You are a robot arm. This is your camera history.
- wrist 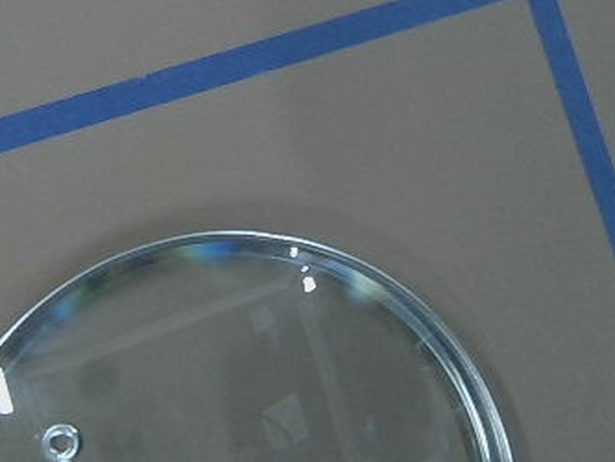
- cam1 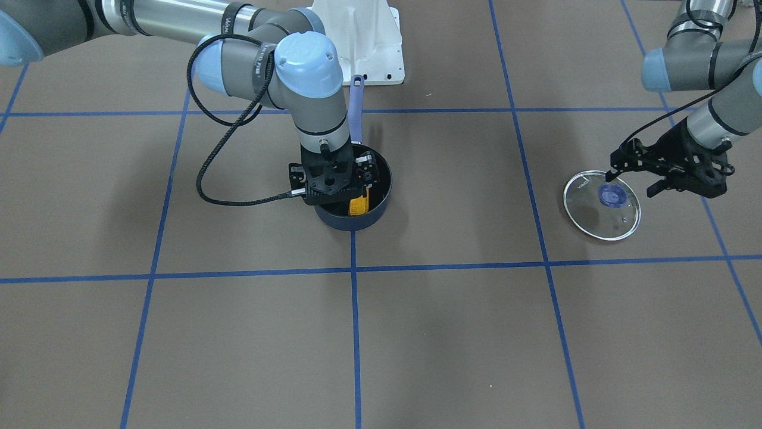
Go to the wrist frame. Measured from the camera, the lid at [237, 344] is 0.26 m away.
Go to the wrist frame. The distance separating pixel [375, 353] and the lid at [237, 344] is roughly 0.04 m.
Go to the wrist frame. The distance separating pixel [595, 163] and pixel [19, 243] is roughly 0.18 m.
